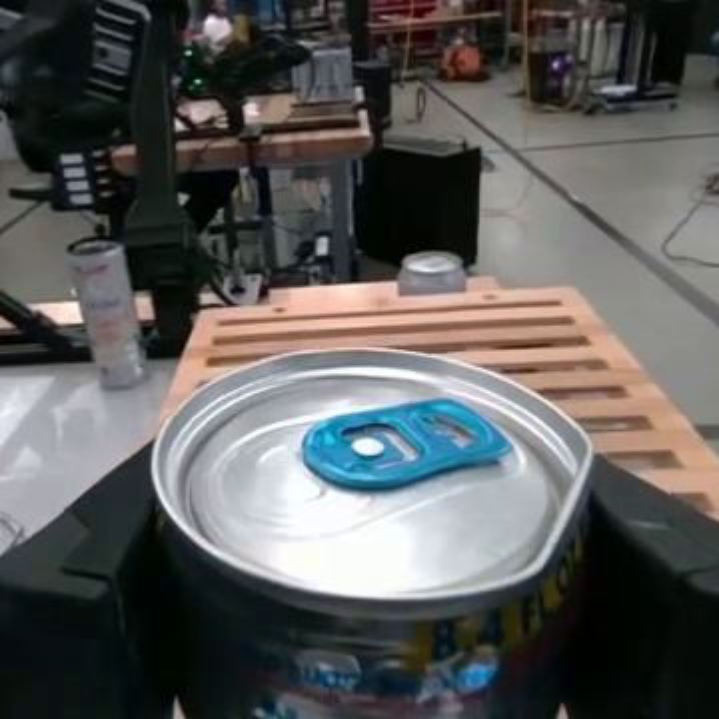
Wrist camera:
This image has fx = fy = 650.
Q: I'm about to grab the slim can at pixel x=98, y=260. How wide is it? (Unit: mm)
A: Probably around 50 mm.
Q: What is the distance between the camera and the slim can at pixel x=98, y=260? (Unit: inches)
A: About 23.2 in from the camera.
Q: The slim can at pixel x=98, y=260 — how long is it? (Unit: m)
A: 0.149 m or so.
